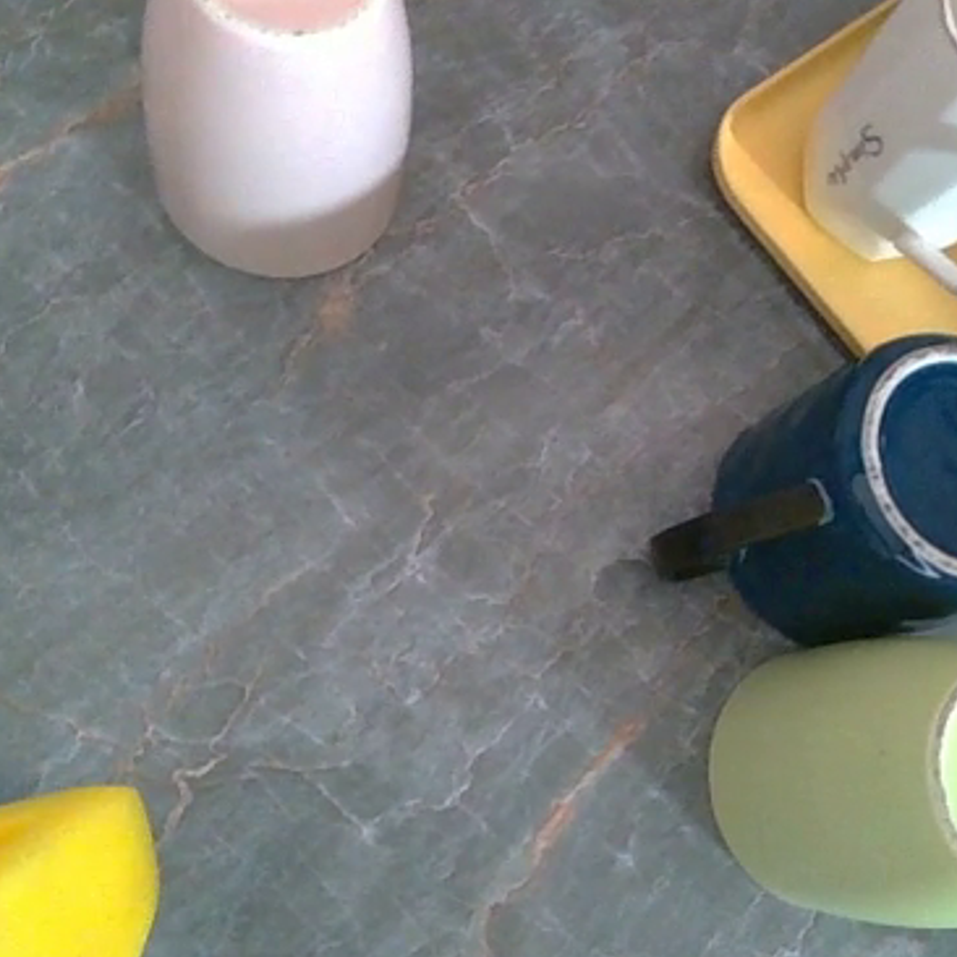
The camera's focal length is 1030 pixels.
- Estimate the sideways and vertical offset of the pale pink mug located at column 275, row 74 from the gripper's line of sight. Use inches.
- 3.4 inches left; 1.6 inches up.
- For alignment with the green mug located at column 877, row 793, what lateral step should the arm take? Use inches.
- 2.6 inches right.
- How much more must the gripper move forward for its fingers to be level with the pale pink mug located at column 275, row 74? Use inches.
- 7.9 inches.
- Lateral shift needed to align the end effector with the navy mug located at column 919, row 495? Use inches.
- 3.3 inches right.
- Looking down the gripper's axis, how far ahead of the tips is the navy mug located at column 919, row 495? Use inches.
- 7.2 inches.
